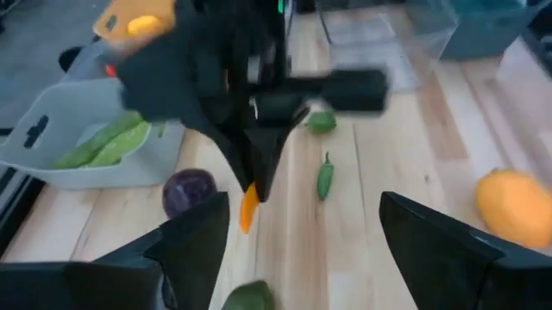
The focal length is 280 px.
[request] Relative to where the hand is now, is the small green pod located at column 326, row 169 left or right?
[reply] Going by the photo, right.
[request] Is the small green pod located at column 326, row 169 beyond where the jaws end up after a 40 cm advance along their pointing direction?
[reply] no
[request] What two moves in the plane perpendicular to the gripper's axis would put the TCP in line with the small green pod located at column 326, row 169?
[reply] It's 4.7 cm right and 7.4 cm down.
